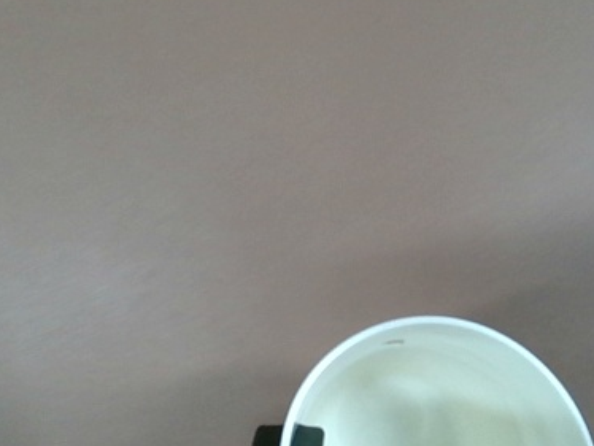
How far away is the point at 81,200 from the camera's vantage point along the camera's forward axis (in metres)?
0.26

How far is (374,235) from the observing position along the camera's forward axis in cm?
25.3

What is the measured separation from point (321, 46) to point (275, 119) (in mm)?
37

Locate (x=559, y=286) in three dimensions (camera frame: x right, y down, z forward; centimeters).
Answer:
(10.9, 2.6, 24.8)

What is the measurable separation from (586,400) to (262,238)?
0.489 ft

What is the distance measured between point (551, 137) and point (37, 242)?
0.22 m

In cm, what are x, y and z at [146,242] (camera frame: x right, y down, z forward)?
(-6.2, 0.8, 25.7)

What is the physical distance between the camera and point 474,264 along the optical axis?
0.822 ft

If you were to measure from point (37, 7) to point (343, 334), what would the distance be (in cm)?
18.8

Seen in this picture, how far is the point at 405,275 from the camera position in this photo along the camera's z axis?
0.25 metres

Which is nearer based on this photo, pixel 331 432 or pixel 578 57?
pixel 331 432

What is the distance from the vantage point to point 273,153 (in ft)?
0.85

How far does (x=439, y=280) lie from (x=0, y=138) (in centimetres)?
19.2

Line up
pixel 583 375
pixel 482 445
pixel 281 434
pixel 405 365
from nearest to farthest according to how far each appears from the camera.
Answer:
pixel 281 434 < pixel 482 445 < pixel 405 365 < pixel 583 375

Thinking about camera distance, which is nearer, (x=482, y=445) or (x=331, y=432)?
(x=482, y=445)

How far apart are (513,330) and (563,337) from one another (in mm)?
21

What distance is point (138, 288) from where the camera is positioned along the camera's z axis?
255 millimetres

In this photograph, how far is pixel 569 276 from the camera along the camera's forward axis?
0.25 m

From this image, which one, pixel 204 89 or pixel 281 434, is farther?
pixel 204 89

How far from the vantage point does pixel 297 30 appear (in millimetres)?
263

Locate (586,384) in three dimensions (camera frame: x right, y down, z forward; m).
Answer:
(0.119, 0.067, 0.244)

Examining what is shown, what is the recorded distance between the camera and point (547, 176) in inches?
9.95

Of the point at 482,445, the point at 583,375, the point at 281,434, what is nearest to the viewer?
the point at 281,434
